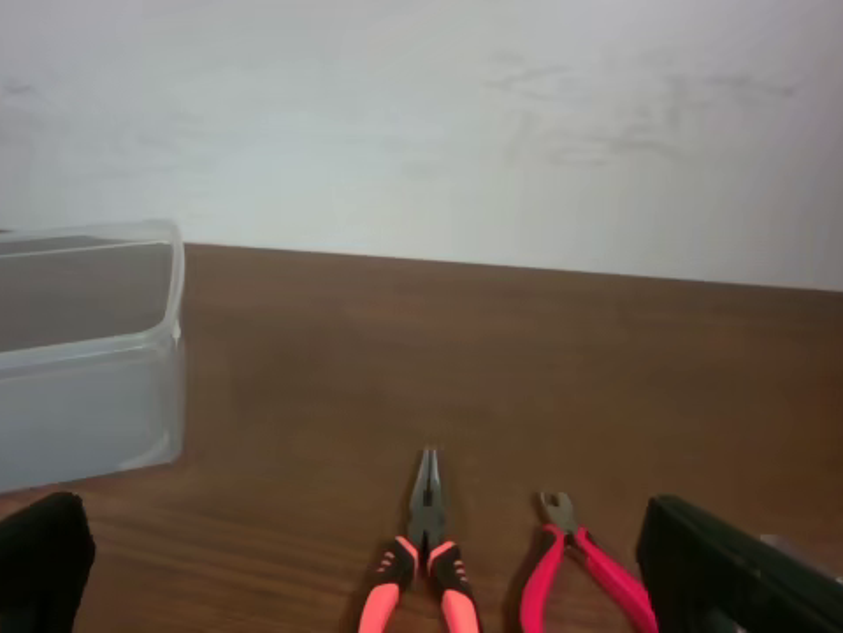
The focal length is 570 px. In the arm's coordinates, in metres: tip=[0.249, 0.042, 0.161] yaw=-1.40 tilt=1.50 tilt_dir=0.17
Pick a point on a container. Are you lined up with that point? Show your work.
Container: at (53, 354)
Spot straight below the gripper: below the image
Error right in the image ≈ -0.156 m
Error up in the image ≈ 0.173 m
Image right, in the arm's axes = (cos(yaw), sin(yaw)) = (cos(-1.40), sin(-1.40)) = (0.170, -0.985)
Image up, in the arm's axes = (-sin(yaw), cos(yaw)) = (0.985, 0.170)
Move = error right * image right + error up * image up = -0.156 * (0.170, -0.985) + 0.173 * (0.985, 0.170) = (0.144, 0.183) m
Goal = tip + move = (0.249, 0.042) + (0.144, 0.183) = (0.393, 0.225) m
Length of the move = sqrt(0.144^2 + 0.183^2) = 0.233 m
Lined up (within 0.02 m)? 0.233 >= 0.02, so no
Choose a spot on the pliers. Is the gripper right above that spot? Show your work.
Pliers: at (420, 551)
Spot straight below the gripper: below the image
Error right in the image ≈ 0.029 m
Error up in the image ≈ 0.126 m
Image right, in the arm's axes = (cos(yaw), sin(yaw)) = (cos(-1.40), sin(-1.40)) = (0.170, -0.985)
Image up, in the arm's axes = (-sin(yaw), cos(yaw)) = (0.985, 0.170)
Move = error right * image right + error up * image up = 0.029 * (0.170, -0.985) + 0.126 * (0.985, 0.170) = (0.129, -0.007) m
Goal = tip + move = (0.249, 0.042) + (0.129, -0.007) = (0.378, 0.035) m
Length of the move = sqrt(0.129^2 + (-0.007)^2) = 0.129 m
Lined up (within 0.02 m)? 0.129 >= 0.02, so no
